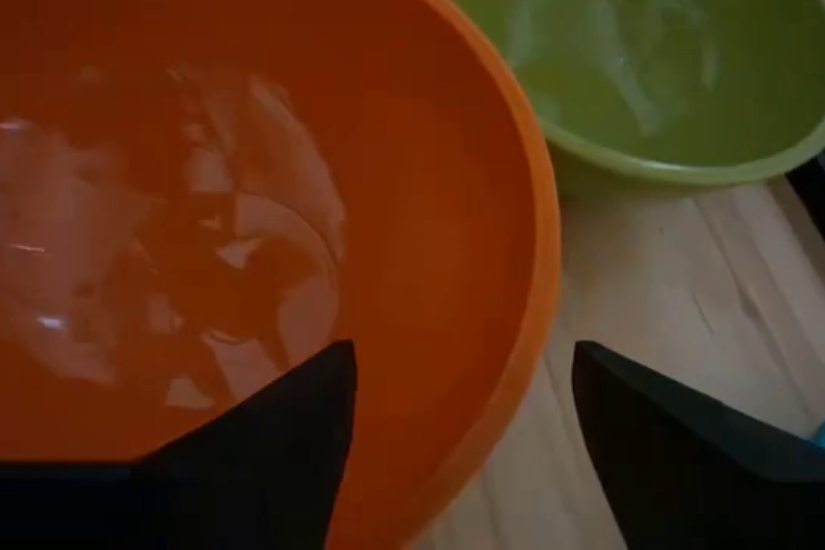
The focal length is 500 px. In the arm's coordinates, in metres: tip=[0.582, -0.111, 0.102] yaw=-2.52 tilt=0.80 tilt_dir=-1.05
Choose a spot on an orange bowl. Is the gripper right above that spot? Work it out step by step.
Orange bowl: pixel (239, 184)
Spot straight below the gripper: (434, 397)
Error right in the image: about -0.074 m
Error up in the image: about 0.089 m
Image right, in the arm's axes = (cos(yaw), sin(yaw)) = (cos(-2.52), sin(-2.52)) = (-0.813, -0.582)
Image up, in the arm's axes = (-sin(yaw), cos(yaw)) = (0.582, -0.813)
Move = error right * image right + error up * image up = -0.074 * (-0.813, -0.582) + 0.089 * (0.582, -0.813) = (0.112, -0.029) m
New position = tip + move = (0.582, -0.111) + (0.112, -0.029) = (0.694, -0.140) m
Length of the move = sqrt(0.112^2 + (-0.029)^2) = 0.116 m
Lined up (within 0.02 m)? 0.116 >= 0.02, so no
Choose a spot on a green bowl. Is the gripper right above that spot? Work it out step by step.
Green bowl: pixel (691, 92)
Spot straight below the gripper: (434, 397)
Error right in the image: about 0.135 m
Error up in the image: about 0.157 m
Image right, in the arm's axes = (cos(yaw), sin(yaw)) = (cos(-2.52), sin(-2.52)) = (-0.813, -0.582)
Image up, in the arm's axes = (-sin(yaw), cos(yaw)) = (0.582, -0.813)
Move = error right * image right + error up * image up = 0.135 * (-0.813, -0.582) + 0.157 * (0.582, -0.813) = (-0.018, -0.206) m
New position = tip + move = (0.582, -0.111) + (-0.018, -0.206) = (0.564, -0.317) m
Length of the move = sqrt((-0.018)^2 + (-0.206)^2) = 0.207 m
Lined up (within 0.02 m)? 0.207 >= 0.02, so no
